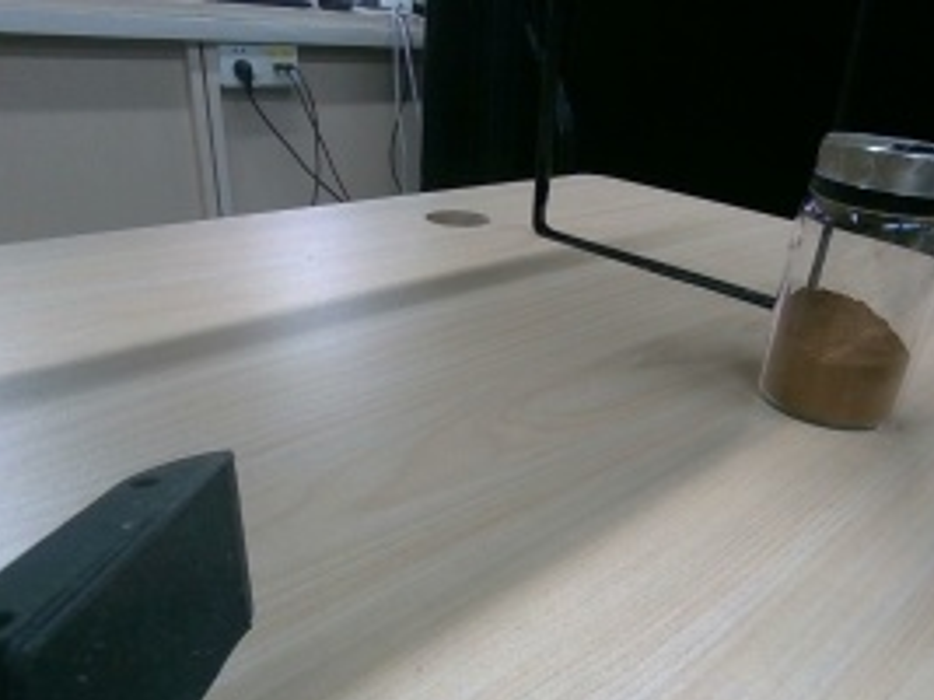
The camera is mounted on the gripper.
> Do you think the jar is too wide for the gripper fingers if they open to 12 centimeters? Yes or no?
no
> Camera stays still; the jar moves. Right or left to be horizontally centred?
left
